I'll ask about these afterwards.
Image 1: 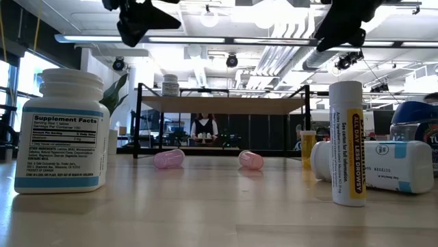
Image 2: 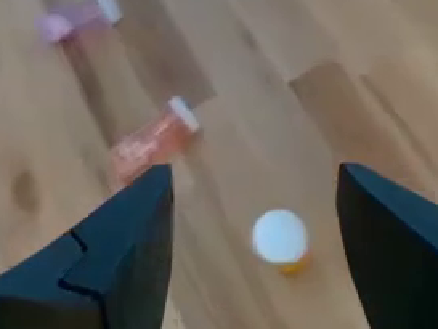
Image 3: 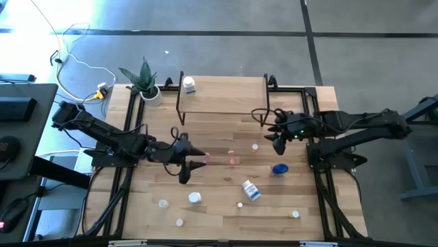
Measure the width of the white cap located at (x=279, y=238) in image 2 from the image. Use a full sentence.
To fit around the white cap located at (x=279, y=238) in image 2, the fingers should spread 27 millimetres.
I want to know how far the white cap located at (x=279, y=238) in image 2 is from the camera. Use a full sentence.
The white cap located at (x=279, y=238) in image 2 sits 255 millimetres from the camera.
